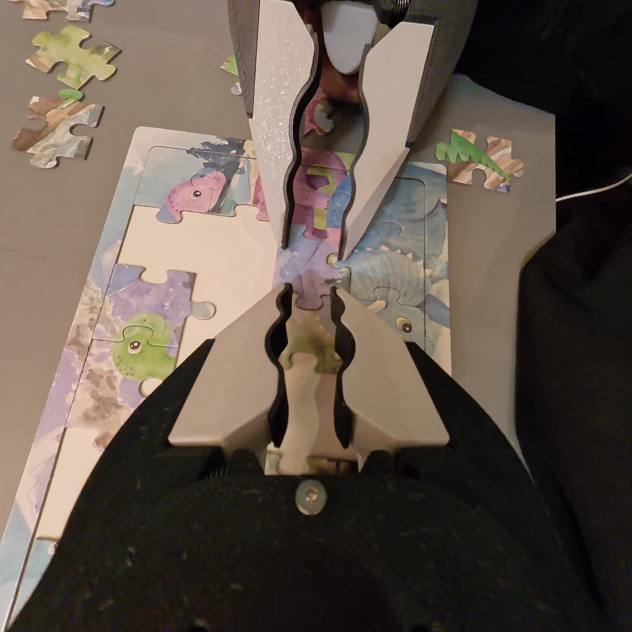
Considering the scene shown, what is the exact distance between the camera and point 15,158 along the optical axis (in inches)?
6.72

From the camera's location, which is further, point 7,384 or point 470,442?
point 7,384

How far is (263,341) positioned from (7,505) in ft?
0.509

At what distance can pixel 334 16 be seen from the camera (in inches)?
4.61

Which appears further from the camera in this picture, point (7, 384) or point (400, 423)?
point (7, 384)

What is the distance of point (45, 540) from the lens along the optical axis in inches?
4.89

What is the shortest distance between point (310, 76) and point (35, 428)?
0.706 ft

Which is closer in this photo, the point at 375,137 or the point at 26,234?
the point at 375,137

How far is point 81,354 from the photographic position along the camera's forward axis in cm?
14.5

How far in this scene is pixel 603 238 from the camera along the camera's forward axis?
0.157 meters

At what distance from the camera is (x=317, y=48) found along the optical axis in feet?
0.364

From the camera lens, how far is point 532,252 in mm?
178

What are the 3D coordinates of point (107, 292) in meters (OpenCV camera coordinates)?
(-0.121, -0.013, 0.154)

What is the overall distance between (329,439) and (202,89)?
25.3 centimetres

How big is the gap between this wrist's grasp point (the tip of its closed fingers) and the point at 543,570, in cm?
12.8

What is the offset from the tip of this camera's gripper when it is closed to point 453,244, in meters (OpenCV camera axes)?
(0.091, -0.033, 0.023)

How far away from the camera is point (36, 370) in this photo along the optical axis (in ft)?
0.466

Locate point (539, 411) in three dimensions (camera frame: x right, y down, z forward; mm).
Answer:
(118, 51, 140)

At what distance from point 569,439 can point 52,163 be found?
336 millimetres

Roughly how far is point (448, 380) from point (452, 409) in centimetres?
1.1

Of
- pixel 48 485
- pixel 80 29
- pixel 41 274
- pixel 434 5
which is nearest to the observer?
pixel 434 5

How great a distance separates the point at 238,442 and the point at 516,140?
0.271 m

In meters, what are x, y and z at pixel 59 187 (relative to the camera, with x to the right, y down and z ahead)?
(-0.163, -0.082, 0.168)

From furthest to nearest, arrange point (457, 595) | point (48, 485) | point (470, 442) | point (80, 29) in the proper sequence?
point (80, 29) > point (48, 485) > point (470, 442) > point (457, 595)

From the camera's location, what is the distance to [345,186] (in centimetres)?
18.0

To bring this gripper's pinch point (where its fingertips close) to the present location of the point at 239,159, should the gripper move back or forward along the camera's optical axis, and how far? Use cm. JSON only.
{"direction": "forward", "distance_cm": 2.8}

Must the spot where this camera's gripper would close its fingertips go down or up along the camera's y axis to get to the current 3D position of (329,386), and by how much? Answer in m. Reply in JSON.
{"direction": "down", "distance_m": 0.054}
